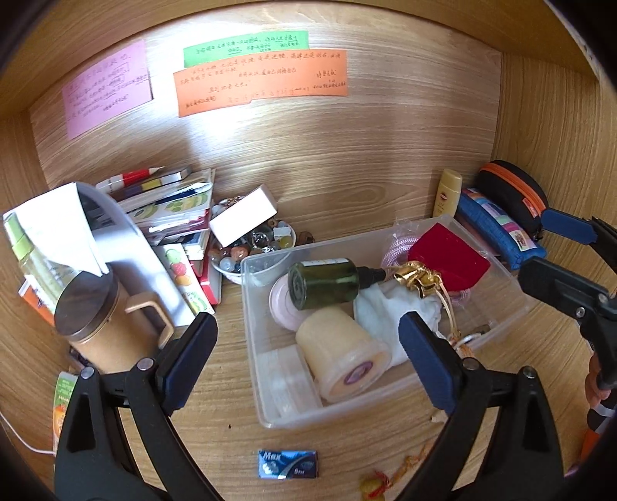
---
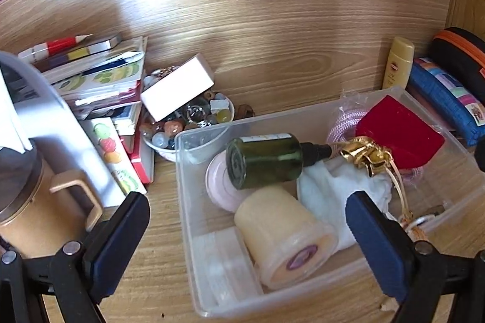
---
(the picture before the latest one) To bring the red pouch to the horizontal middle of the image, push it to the left.
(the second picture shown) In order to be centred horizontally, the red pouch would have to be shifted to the left.
